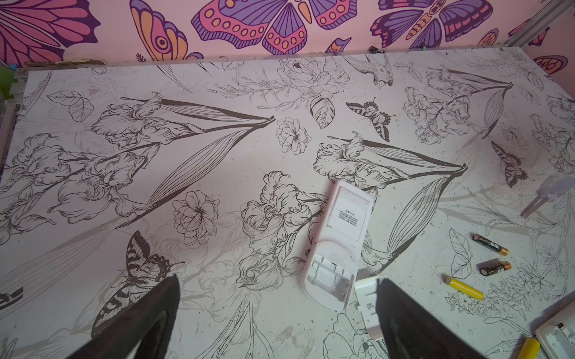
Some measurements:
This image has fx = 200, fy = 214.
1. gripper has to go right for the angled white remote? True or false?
True
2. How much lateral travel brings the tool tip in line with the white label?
Right 0.095 m
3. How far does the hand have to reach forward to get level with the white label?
About 0.146 m
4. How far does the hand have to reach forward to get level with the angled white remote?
About 0.117 m
